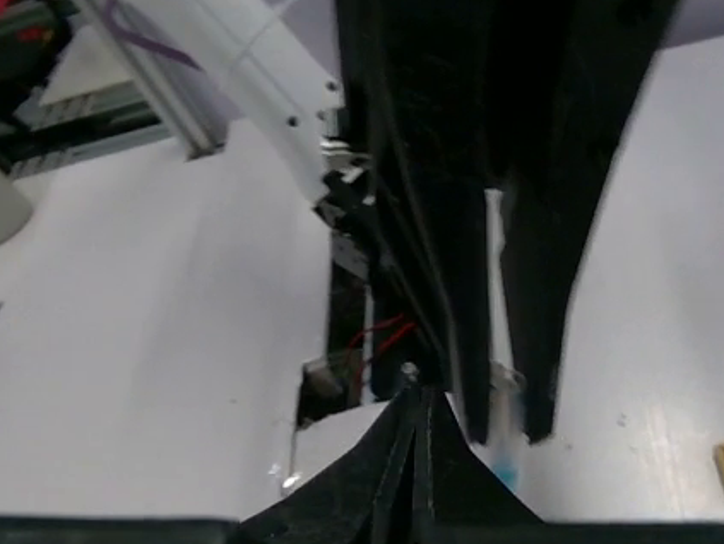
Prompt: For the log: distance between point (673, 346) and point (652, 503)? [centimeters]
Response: 11.7 centimetres

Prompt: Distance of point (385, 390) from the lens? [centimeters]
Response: 51.5 centimetres

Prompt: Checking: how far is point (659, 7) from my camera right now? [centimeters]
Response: 12.7 centimetres

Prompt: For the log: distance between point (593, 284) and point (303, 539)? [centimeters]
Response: 47.6 centimetres

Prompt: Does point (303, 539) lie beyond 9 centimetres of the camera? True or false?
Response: False

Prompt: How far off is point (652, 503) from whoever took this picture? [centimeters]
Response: 39.0 centimetres

